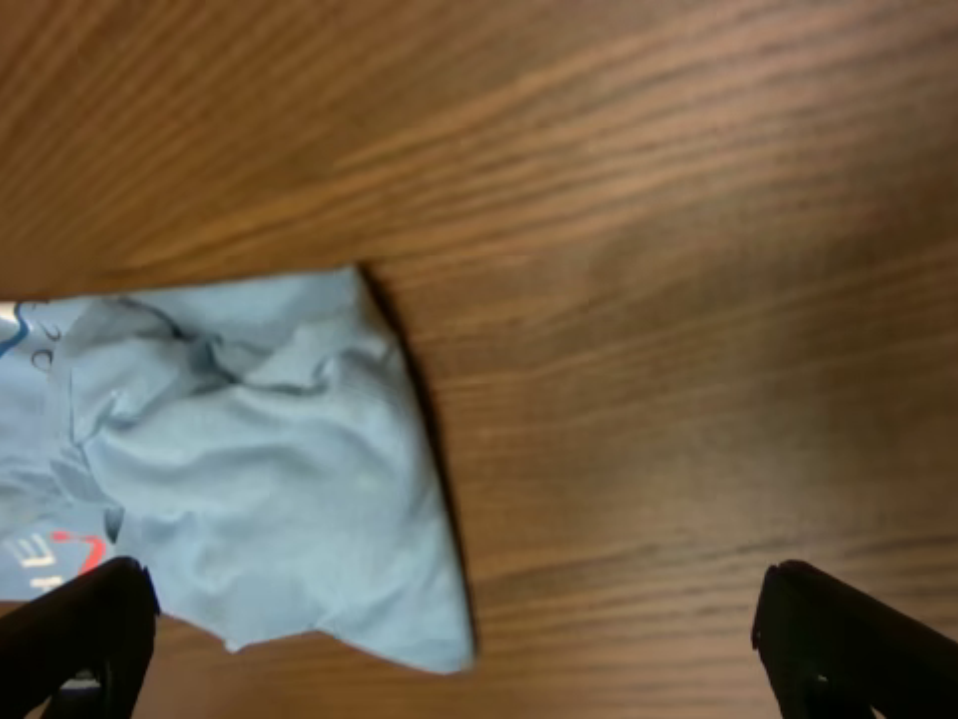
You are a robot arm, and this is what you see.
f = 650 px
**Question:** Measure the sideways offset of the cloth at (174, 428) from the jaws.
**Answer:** Left by 11.8 centimetres

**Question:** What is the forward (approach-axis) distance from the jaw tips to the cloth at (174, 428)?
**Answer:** Around 16.0 centimetres

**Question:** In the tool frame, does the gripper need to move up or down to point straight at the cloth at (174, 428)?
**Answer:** Down

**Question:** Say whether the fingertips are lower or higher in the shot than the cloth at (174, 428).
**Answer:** Lower

